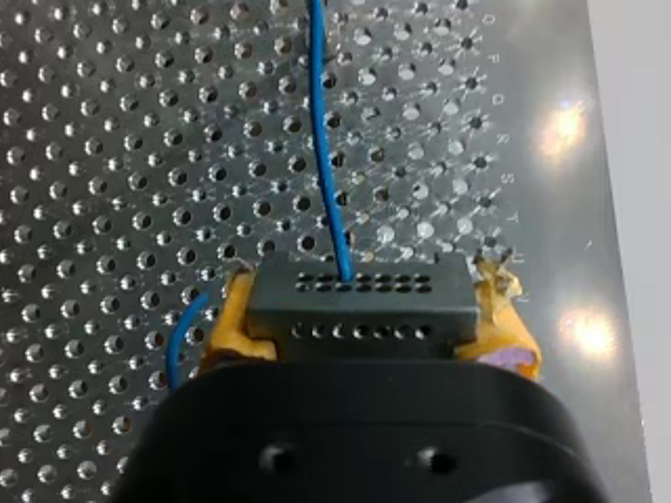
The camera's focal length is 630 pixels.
When the spot at pixel (451,47) and the black connector near (359,315) are compared by camera distance, the farther is the spot at pixel (451,47).
The distance from the camera to the spot at pixel (252,221) comes out to 12.4 inches.
The spot at pixel (472,101) has a depth from the camera of 12.2 inches.
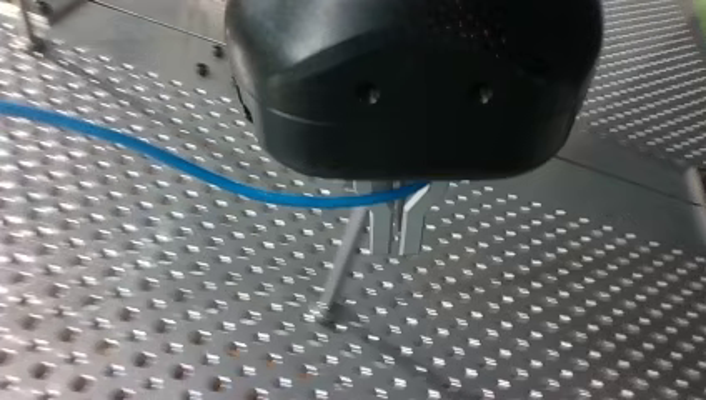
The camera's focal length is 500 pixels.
When the spot at pixel (636,252) and the post near (337,275) are compared by camera distance, the farther is the spot at pixel (636,252).
The distance from the camera to the spot at pixel (235,265) comes out to 11.9 inches.
The spot at pixel (15,309) has a depth from the camera of 10.1 inches.
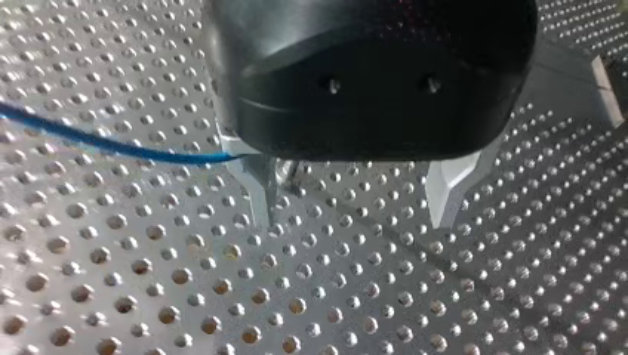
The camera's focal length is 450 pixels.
When the spot at pixel (276,337) and the thin post near (286,175) are compared by camera distance, the farther is the thin post near (286,175).
The distance from the camera to the spot at pixel (606,191) comes out to 14.1 inches.
The spot at pixel (613,15) has a depth from the camera of 22.0 inches.
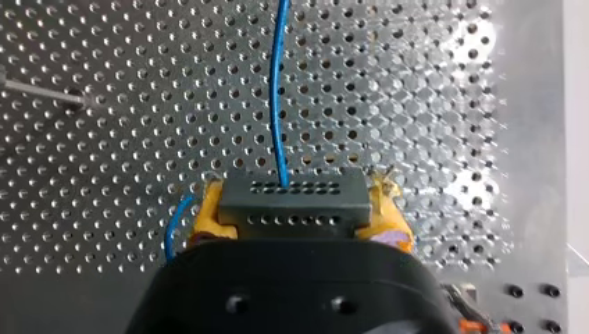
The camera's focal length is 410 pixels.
The distance from the camera to the perforated table near (429,105) comes out to 13.7 inches.
The spot at pixel (65,288) has a depth from the camera of 15.1 inches.
